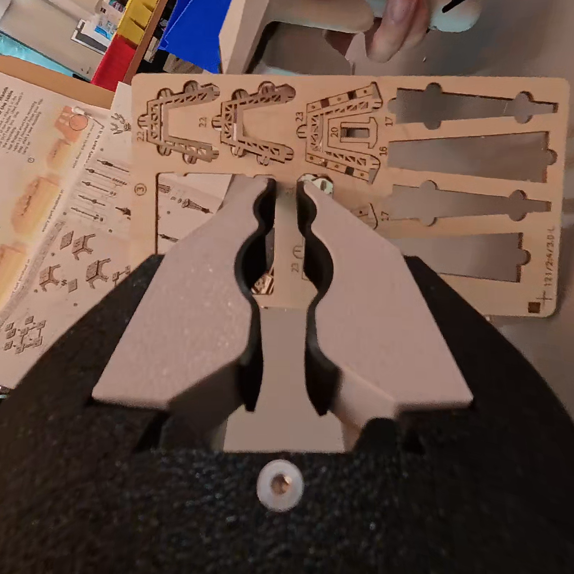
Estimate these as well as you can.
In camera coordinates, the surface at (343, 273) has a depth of 92 mm.
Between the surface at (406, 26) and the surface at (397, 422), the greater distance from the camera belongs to the surface at (406, 26).
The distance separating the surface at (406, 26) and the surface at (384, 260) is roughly 154 mm.
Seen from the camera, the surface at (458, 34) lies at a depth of 221 mm.
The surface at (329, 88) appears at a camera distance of 139 mm.
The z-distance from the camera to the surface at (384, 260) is 96 mm.
